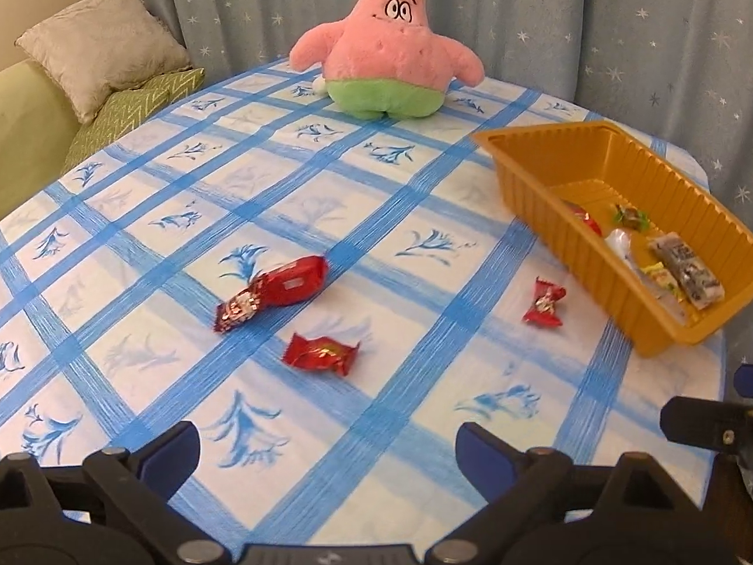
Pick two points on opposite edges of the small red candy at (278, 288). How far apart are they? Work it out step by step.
Actual size ≈ 9.0 cm
Edge pixels: (216, 313), (327, 269)
Size in pixels = sqrt((327 - 216)^2 + (313 - 269)^2) = 119 px
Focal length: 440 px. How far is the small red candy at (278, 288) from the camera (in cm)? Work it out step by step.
Distance = focal length * actual size / size in pixels = 440 * 9.0 / 119 = 33.3 cm
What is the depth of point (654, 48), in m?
0.463
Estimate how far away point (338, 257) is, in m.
0.365
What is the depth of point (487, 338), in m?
0.297
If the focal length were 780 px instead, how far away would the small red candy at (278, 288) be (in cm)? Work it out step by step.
Distance = focal length * actual size / size in pixels = 780 * 9.0 / 119 = 59.0 cm
